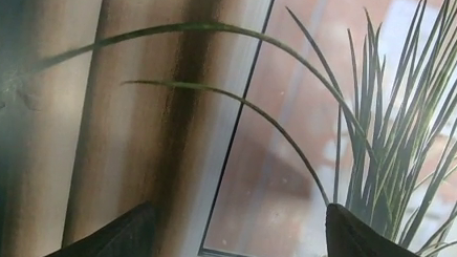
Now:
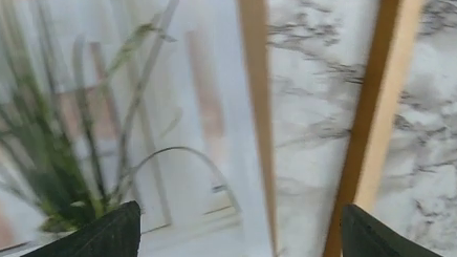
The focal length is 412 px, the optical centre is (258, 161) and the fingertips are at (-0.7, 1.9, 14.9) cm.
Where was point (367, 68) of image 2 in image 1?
out of view
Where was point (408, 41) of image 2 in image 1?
out of view
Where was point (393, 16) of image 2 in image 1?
out of view
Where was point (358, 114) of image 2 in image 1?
out of view
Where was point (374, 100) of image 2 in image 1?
out of view
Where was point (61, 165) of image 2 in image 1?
[389, 204]
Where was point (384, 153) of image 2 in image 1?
out of view
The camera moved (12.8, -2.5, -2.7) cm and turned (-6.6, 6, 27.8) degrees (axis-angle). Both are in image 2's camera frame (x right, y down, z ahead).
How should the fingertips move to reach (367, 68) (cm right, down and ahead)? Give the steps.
In image 1: out of view, so can't triangulate
Depth by eye ≈ 24.6 cm
Right of the camera = (x - centre x) * depth / focal length = (367 - 258) * 24.6 / 412 = 6.5 cm
Down from the camera = (y - centre y) * depth / focal length = (68 - 161) * 24.6 / 412 = -5.6 cm
From the fingertips = (right, down, depth) - fingertips = (6.5, -5.6, 24.6) - (-0.7, 1.9, 14.9) = (7.2, -7.5, 9.7) cm
Between the fingers? no
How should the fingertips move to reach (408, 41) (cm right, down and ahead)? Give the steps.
In image 1: out of view, so can't triangulate
Depth by eye ≈ 23.2 cm
Right of the camera = (x - centre x) * depth / focal length = (408 - 258) * 23.2 / 412 = 8.4 cm
Down from the camera = (y - centre y) * depth / focal length = (41 - 161) * 23.2 / 412 = -6.8 cm
From the fingertips = (right, down, depth) - fingertips = (8.4, -6.8, 23.2) - (-0.7, 1.9, 14.9) = (9.1, -8.7, 8.3) cm
Between the fingers? no
